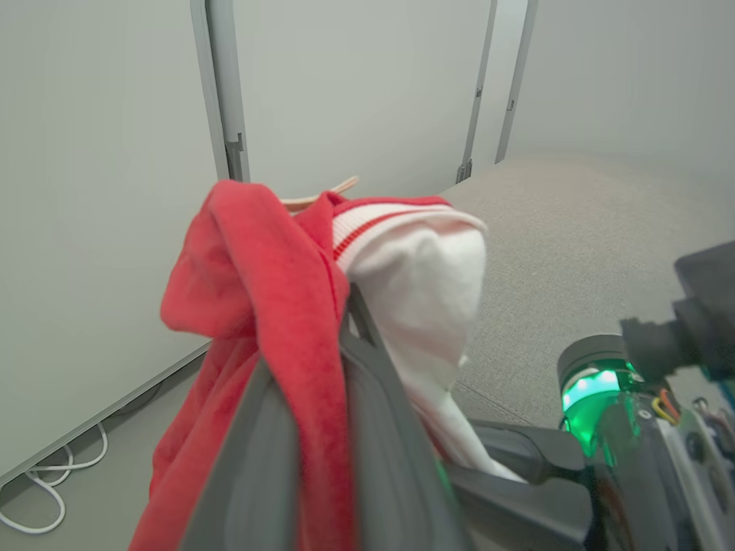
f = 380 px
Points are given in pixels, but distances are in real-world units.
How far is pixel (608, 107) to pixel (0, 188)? Approx. 1494 millimetres
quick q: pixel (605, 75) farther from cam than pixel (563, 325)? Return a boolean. True
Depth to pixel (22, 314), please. Approx. 487 millimetres
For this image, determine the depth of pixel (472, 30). Approx. 1192 millimetres
